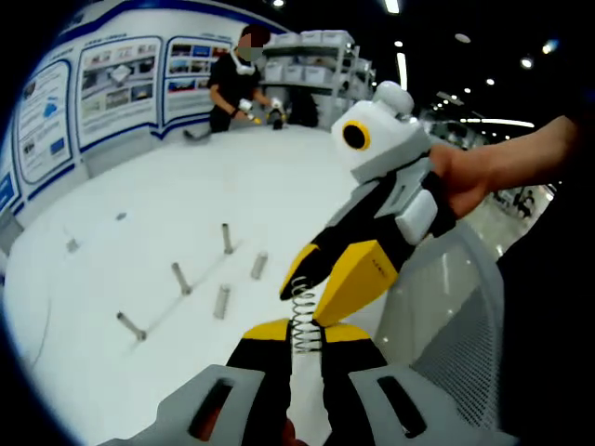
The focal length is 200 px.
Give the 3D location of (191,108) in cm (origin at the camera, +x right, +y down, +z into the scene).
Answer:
(-130.8, -143.6, 179.7)

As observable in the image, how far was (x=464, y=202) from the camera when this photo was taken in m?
0.140

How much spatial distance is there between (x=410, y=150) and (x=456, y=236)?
0.217m

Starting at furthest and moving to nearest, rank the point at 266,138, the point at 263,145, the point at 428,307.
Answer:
the point at 266,138
the point at 263,145
the point at 428,307

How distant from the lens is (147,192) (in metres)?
0.450

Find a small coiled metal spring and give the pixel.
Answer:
(302, 311)

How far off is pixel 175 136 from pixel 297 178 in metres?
2.090

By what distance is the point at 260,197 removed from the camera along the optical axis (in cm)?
48.9

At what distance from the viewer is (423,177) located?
0.353 feet

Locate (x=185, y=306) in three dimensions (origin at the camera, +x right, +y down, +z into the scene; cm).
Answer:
(-16.1, 11.0, 22.6)

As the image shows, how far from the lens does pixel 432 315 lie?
214mm

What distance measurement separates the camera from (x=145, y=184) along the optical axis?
489 millimetres

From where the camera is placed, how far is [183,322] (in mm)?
206

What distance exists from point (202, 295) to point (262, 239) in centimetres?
15.5

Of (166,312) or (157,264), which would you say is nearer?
(166,312)

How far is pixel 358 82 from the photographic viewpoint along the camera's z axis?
250.2 centimetres

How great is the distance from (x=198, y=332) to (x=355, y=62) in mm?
3183

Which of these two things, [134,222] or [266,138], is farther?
[266,138]
